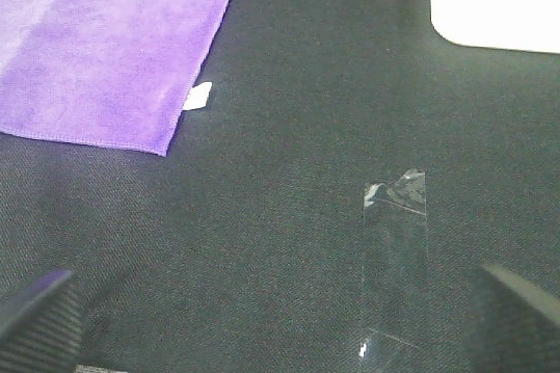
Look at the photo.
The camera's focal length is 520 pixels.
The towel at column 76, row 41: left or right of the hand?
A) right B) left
B) left
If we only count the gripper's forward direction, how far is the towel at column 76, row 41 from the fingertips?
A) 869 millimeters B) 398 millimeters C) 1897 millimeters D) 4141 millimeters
B) 398 millimeters
